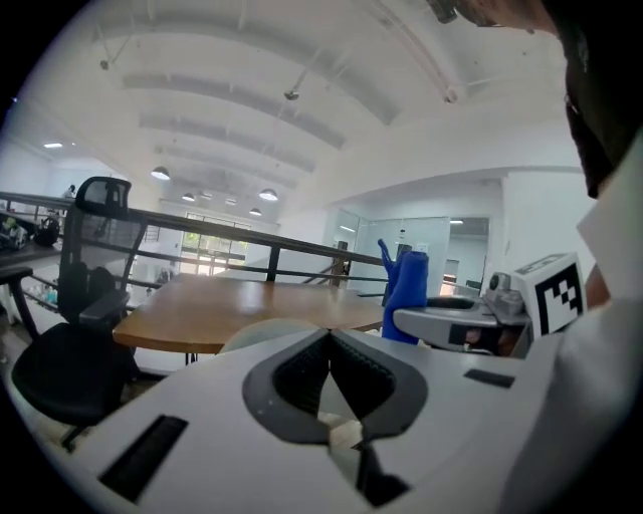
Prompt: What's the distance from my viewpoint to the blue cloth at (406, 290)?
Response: 14 centimeters

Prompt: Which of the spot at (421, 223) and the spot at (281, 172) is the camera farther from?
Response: the spot at (281, 172)

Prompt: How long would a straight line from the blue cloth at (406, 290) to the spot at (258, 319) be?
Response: 41 centimeters

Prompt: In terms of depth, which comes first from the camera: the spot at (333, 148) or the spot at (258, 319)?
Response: the spot at (258, 319)

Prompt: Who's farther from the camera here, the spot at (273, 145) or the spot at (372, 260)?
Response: the spot at (273, 145)

